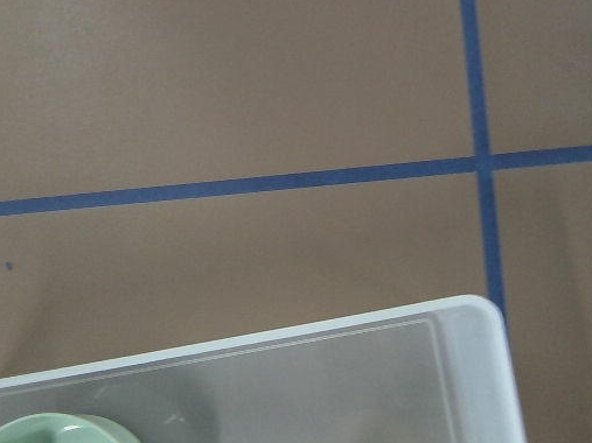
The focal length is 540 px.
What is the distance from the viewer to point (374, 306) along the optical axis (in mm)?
342

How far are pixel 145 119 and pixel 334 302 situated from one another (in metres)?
0.178

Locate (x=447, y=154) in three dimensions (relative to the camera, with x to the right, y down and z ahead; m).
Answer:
(0.097, -0.043, 0.348)

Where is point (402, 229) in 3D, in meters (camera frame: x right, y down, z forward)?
(0.067, 0.005, 0.346)

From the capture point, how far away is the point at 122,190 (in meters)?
0.367

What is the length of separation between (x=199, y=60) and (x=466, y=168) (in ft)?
0.632

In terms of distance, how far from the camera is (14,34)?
0.387 meters

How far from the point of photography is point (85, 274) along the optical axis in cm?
36.2

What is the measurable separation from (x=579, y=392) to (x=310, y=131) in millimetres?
230

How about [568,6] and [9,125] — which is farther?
[9,125]

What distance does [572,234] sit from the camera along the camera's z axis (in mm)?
335

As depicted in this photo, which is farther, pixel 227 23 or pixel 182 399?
pixel 227 23

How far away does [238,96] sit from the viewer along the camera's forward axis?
366 mm

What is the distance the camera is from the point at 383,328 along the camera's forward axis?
339 millimetres

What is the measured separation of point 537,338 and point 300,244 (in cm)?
15.5

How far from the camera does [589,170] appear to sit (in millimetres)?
339

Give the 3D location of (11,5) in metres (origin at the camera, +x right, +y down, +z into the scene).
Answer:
(-0.207, -0.157, 0.390)

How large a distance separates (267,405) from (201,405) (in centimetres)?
4.3

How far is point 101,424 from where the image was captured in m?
0.319

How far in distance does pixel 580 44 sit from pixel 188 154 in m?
0.263

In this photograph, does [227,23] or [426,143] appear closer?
[426,143]
